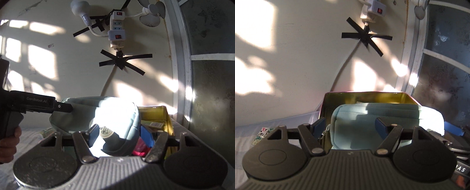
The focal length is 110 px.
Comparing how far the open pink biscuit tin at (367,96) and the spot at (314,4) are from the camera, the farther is the open pink biscuit tin at (367,96).
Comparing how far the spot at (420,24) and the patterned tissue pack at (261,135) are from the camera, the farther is the spot at (420,24).
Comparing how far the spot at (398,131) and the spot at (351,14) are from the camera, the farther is the spot at (351,14).
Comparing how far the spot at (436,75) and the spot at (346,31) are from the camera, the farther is the spot at (436,75).
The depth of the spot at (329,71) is 33.3 cm.
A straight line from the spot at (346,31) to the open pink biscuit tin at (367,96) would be 22.9 cm long.
